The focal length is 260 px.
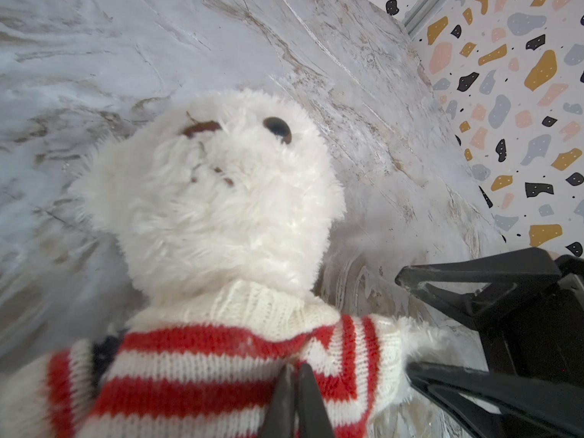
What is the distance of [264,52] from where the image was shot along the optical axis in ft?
0.986

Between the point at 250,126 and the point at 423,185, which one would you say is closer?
the point at 250,126

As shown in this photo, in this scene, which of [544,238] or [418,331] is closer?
[418,331]

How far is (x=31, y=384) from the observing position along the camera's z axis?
84 millimetres

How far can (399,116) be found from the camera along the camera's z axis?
0.438 m

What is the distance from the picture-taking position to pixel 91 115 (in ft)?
0.574

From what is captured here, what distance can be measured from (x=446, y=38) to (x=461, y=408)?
2.476 feet

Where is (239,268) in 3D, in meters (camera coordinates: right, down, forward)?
(-0.021, 0.019, 0.102)

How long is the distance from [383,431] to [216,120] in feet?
0.795

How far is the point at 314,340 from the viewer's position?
0.103 metres

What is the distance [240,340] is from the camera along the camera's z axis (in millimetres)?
86

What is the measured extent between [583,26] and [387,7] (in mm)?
362

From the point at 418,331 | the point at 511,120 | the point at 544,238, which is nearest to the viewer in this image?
the point at 418,331

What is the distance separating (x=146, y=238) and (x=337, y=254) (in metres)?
0.176

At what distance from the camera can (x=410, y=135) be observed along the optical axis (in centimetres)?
43.2

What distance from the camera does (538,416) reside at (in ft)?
0.313

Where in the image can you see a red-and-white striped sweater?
(187, 371)

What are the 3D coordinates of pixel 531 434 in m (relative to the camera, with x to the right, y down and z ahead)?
(0.111, 0.093, 0.112)
